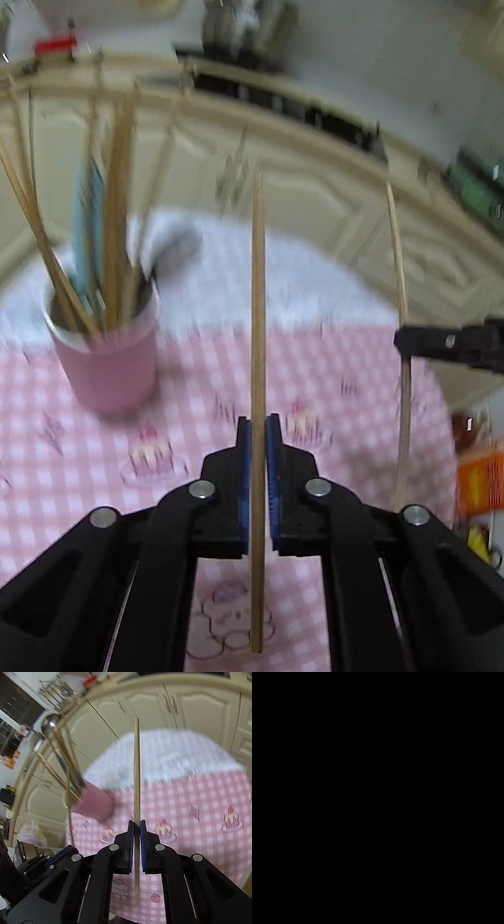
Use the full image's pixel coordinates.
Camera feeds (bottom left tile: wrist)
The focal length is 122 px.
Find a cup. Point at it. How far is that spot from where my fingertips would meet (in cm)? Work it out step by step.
Where the fingertips would meet: at (138, 826), depth ≈ 12.9 cm
Cup: at (94, 805), depth ≈ 26.7 cm
Ahead = object depth - fingertip depth = 26.7 - 12.9 = 13.8 cm
Right of the fingertips ≈ -9.9 cm
Down from the fingertips ≈ -0.8 cm
Distance = sqrt(ahead^2 + right^2 + down^2) = sqrt(13.8^2 + (-9.9)^2 + (-0.8)^2) = 17.0 cm
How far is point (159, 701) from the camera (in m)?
0.584
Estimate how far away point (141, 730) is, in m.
1.015
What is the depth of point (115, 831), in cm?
29.5
